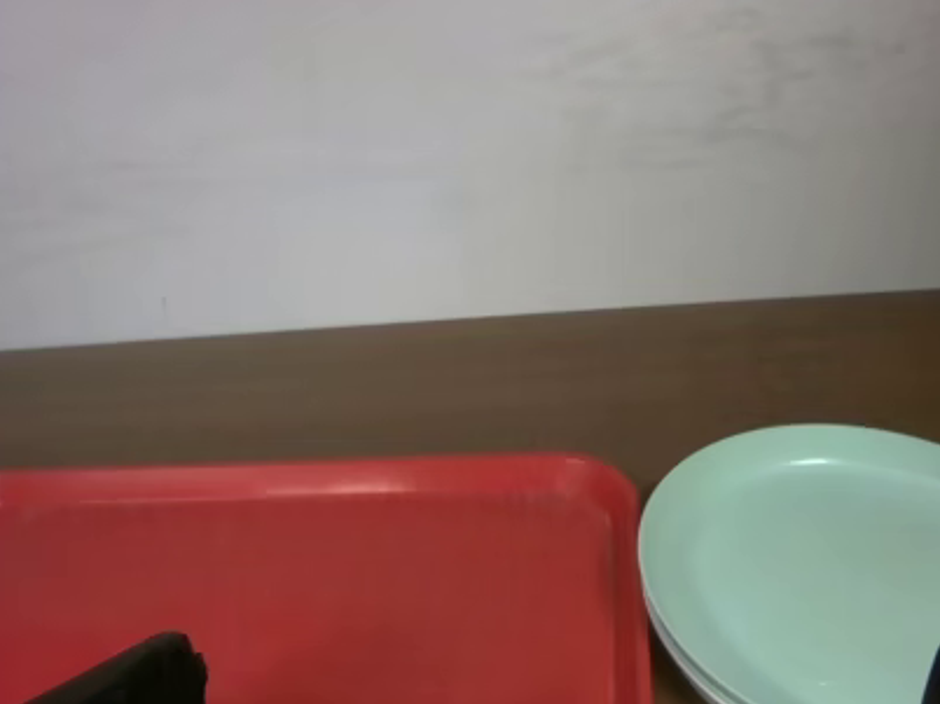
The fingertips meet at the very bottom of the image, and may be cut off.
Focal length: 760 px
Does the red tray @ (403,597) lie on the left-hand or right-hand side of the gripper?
For the red tray @ (403,597), it's left.
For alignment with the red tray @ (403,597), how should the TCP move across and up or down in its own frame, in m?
It's 0.073 m left and 0.157 m down.
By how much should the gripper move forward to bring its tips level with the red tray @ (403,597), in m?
Approx. 0.207 m.
